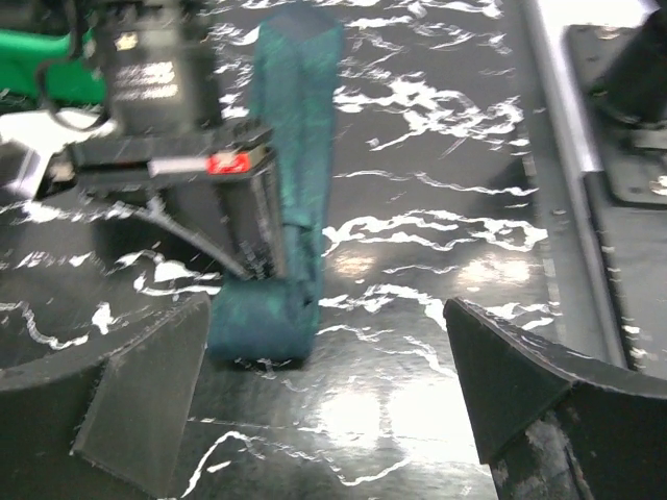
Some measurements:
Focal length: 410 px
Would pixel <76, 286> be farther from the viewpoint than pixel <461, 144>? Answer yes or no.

no

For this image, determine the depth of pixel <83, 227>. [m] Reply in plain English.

0.281 metres from the camera.

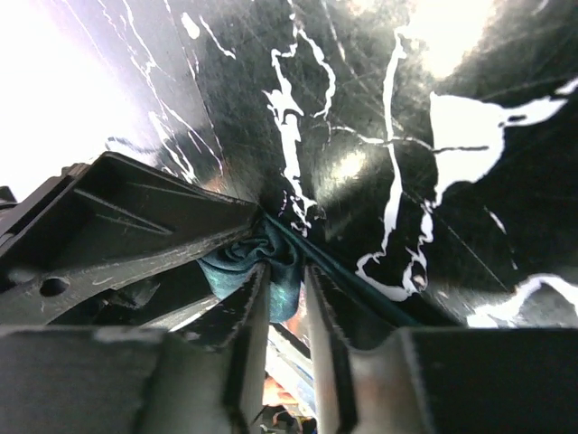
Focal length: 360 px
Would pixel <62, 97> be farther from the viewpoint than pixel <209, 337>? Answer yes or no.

yes

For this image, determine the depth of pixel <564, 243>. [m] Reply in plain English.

0.061 metres from the camera.

